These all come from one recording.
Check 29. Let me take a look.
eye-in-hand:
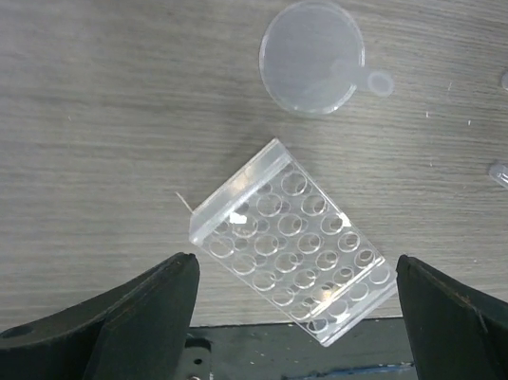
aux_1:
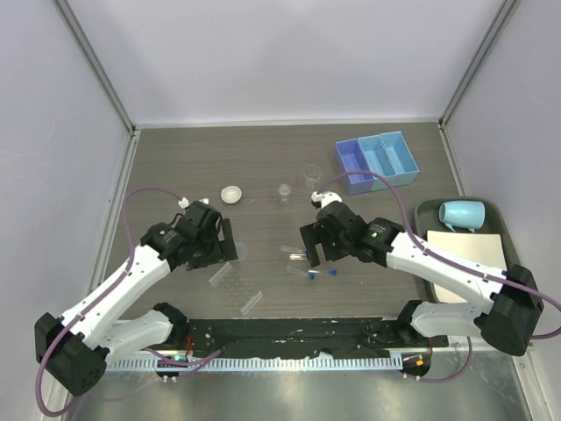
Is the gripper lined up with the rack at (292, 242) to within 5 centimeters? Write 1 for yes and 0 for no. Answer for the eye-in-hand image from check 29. 0
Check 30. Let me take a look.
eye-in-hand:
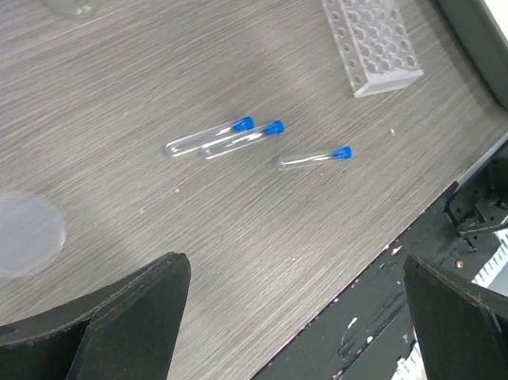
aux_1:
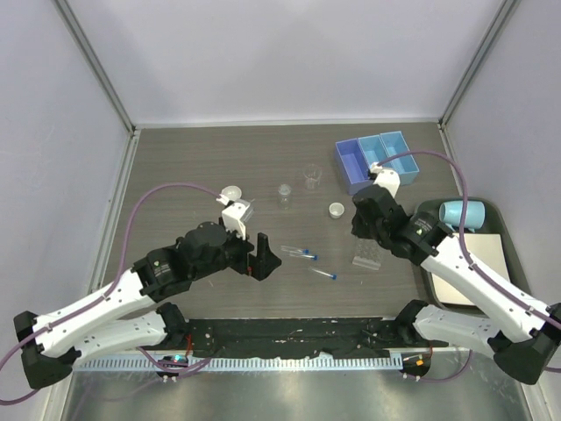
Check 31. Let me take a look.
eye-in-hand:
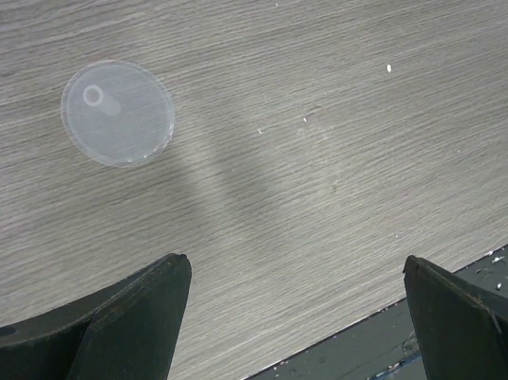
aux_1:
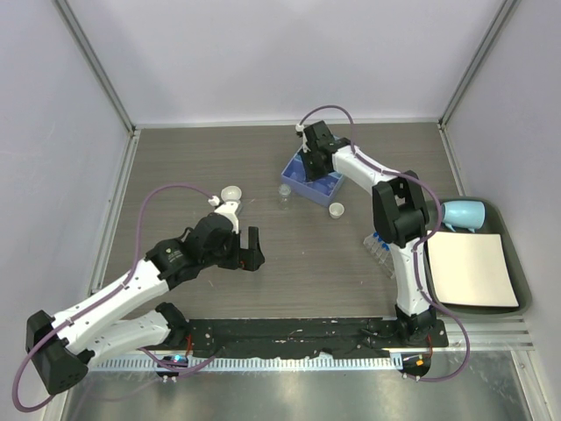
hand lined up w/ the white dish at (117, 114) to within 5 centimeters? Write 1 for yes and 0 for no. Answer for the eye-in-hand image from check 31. 0
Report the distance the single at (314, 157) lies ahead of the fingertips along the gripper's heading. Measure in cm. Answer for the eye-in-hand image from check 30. 21.2
